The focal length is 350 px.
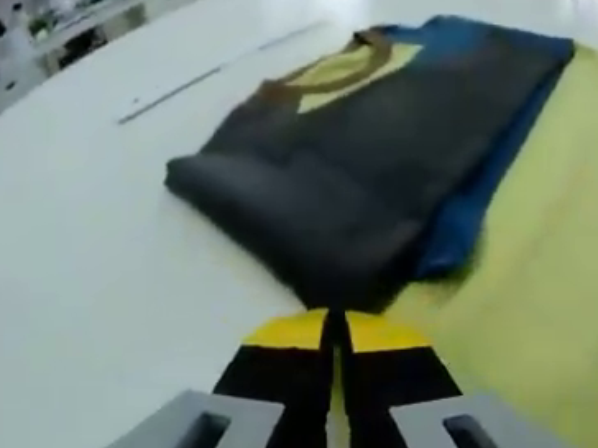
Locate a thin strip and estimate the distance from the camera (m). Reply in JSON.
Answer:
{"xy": [196, 81], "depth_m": 0.343}

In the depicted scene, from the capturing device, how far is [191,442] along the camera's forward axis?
0.177 feet

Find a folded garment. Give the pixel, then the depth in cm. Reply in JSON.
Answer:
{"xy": [385, 148], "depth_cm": 18.5}

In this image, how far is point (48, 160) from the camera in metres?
0.315

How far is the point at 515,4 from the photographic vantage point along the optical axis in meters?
0.337

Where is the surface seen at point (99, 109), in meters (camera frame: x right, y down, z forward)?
(-0.255, -0.132, 0.371)

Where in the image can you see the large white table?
(40,271)

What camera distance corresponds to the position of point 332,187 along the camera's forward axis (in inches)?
6.78

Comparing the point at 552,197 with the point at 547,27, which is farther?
the point at 547,27

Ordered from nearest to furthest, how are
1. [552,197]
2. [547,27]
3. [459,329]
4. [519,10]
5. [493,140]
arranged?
[459,329], [552,197], [493,140], [547,27], [519,10]

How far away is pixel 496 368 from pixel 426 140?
0.128 m

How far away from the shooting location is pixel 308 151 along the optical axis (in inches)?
7.89

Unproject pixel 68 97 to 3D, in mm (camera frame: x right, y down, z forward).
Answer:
(-393, -188, 463)

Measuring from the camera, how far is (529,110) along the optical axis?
0.605ft

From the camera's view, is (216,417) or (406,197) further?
(406,197)

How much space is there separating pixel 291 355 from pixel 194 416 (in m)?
0.033

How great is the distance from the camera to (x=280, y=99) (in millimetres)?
254

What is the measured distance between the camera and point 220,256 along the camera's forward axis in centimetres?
17.2

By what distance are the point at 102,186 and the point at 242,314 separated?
176 mm

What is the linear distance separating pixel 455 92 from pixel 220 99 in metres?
0.200
